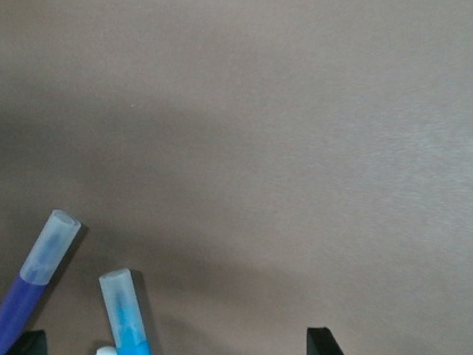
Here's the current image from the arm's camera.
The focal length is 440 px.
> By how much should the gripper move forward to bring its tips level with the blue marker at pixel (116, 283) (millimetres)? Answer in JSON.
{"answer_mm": 44}
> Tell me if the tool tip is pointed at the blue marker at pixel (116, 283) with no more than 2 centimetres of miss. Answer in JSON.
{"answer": false}
